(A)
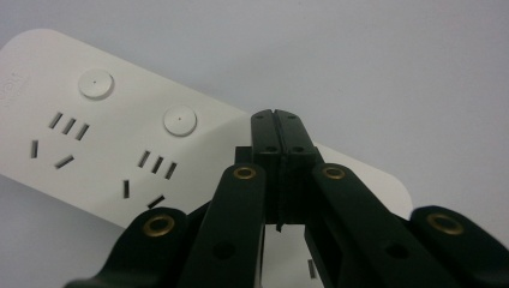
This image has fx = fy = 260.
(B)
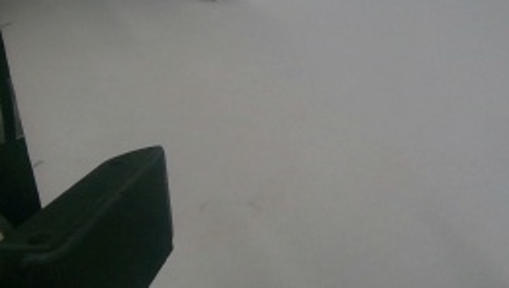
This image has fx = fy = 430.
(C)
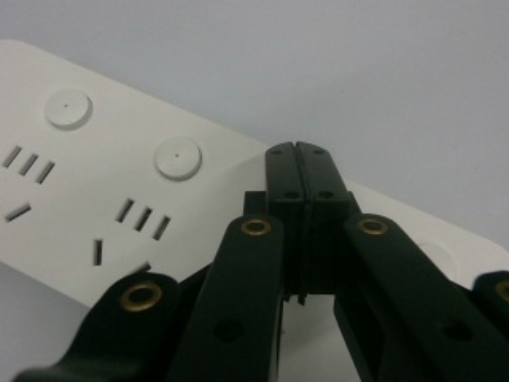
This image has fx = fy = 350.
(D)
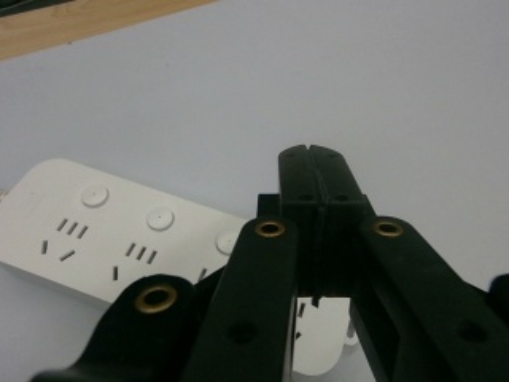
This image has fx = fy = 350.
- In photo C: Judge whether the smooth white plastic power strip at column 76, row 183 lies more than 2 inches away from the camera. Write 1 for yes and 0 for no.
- 1
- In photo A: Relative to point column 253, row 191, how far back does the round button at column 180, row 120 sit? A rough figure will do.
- by 2 inches
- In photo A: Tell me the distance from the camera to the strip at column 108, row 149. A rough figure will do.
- 4 inches or so.
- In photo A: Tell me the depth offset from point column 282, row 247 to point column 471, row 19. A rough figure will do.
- Something like 4 inches.
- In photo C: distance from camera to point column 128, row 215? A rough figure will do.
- 4 inches from the camera.
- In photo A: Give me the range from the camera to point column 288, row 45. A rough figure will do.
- Maybe 7 inches.
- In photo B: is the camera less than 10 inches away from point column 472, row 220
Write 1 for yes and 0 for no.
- 1
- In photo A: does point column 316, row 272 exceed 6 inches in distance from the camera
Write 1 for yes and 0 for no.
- 0
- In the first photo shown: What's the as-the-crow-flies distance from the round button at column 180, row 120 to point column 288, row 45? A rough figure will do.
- Close to 4 inches.
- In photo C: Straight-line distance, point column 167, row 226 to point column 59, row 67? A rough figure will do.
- That's roughly 3 inches.
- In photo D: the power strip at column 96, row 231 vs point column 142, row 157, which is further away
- Point column 142, row 157 lies farther out.
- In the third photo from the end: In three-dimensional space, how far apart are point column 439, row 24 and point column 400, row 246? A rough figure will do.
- 9 inches or so.
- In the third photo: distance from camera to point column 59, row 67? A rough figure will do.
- 5 inches from the camera.
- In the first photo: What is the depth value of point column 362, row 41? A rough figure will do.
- It's 7 inches away.
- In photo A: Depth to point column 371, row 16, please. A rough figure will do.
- Roughly 8 inches.
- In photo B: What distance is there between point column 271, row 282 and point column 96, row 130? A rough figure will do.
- About 6 inches apart.
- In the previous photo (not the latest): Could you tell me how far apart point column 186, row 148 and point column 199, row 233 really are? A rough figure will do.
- About 1 inch.
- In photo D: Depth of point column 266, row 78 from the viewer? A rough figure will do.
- The depth is 13 inches.
